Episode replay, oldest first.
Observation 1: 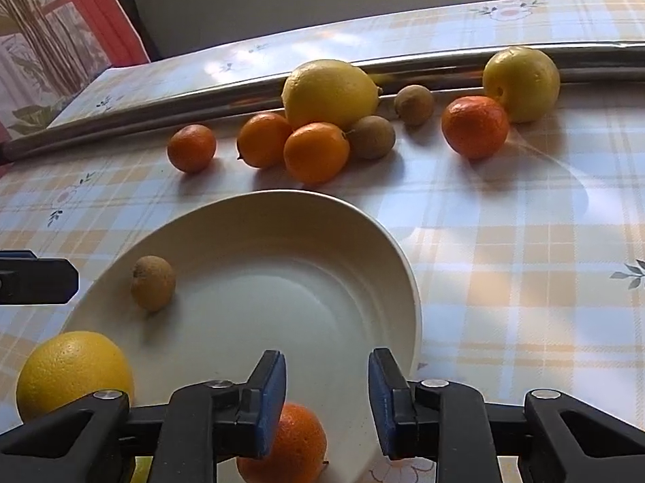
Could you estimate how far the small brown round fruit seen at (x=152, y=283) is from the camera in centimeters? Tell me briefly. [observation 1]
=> Roughly 27.0 cm from the viewpoint.
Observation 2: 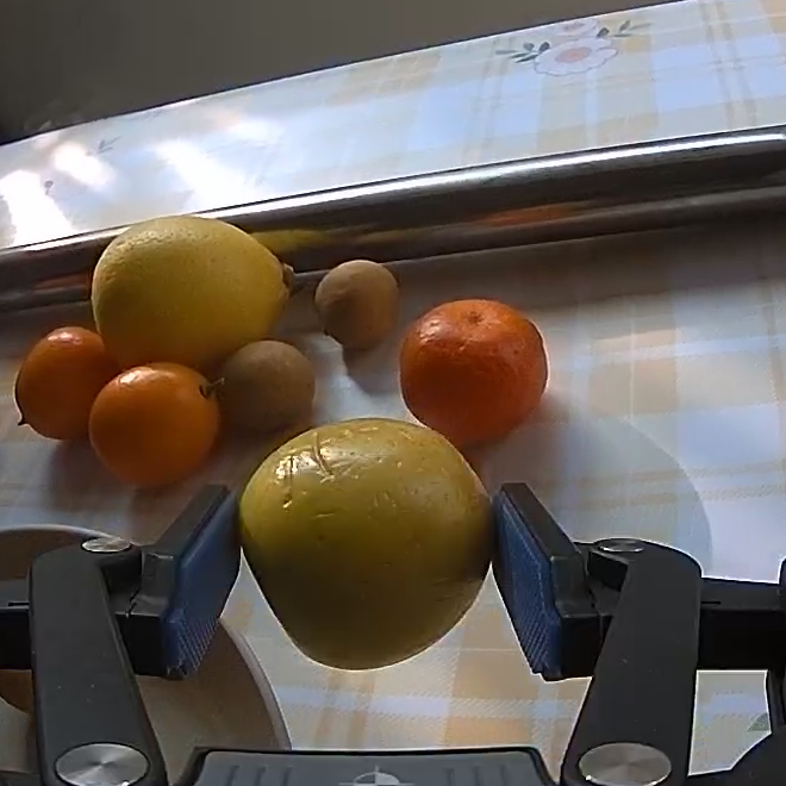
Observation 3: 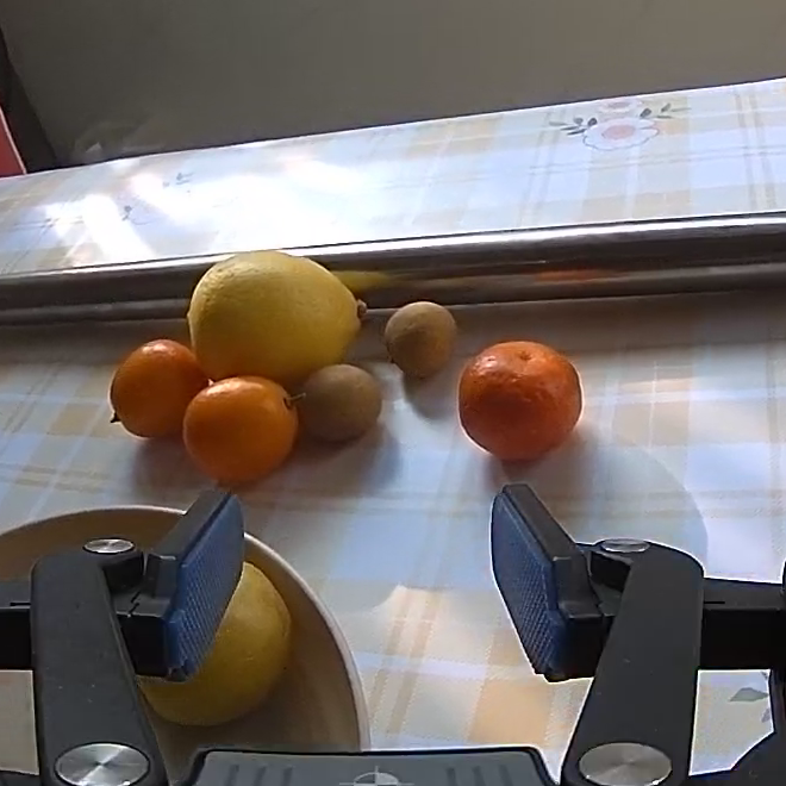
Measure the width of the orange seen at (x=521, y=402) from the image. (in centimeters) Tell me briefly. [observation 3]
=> Probably around 4.0 cm.
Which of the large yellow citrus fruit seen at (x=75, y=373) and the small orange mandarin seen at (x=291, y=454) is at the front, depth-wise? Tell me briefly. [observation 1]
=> Going with the small orange mandarin.
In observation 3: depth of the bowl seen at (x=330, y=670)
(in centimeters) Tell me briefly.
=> Maybe 21.4 cm.
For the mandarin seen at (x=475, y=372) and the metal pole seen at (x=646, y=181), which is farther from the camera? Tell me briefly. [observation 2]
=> My answer is the metal pole.
